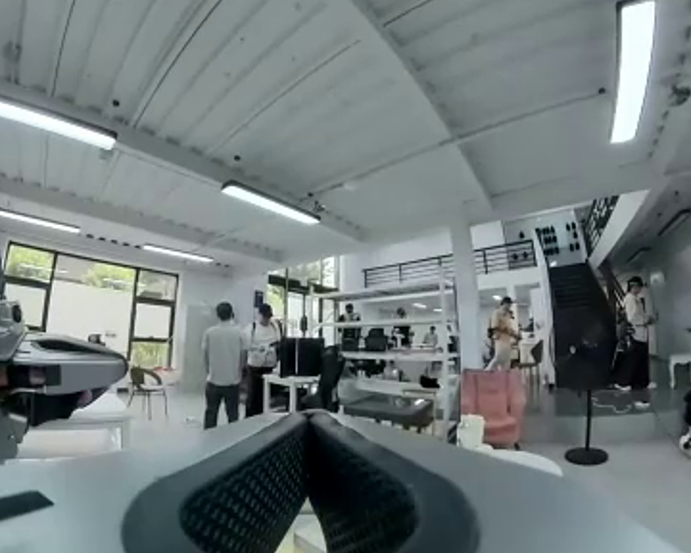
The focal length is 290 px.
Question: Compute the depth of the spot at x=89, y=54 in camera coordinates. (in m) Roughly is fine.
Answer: 1.19 meters

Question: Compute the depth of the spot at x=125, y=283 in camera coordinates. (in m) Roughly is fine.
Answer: 4.90 meters

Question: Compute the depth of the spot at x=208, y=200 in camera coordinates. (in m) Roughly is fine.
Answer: 3.42 meters

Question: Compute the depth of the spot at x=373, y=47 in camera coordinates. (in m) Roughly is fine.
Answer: 1.34 meters

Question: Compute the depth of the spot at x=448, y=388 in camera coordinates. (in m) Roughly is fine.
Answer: 2.93 meters

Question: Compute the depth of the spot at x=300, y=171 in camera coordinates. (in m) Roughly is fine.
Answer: 2.93 meters

